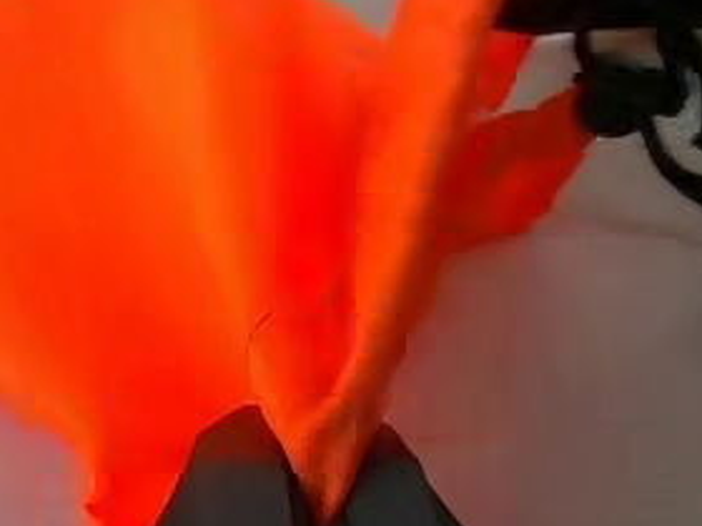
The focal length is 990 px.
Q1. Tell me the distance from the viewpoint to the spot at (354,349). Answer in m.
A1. 0.085 m.

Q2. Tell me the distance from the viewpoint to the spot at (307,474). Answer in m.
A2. 0.077 m.

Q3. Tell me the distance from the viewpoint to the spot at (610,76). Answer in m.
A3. 0.162 m.

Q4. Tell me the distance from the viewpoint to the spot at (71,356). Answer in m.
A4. 0.126 m.

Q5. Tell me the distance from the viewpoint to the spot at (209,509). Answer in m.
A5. 0.072 m.

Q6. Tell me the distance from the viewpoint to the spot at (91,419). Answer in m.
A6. 0.125 m.

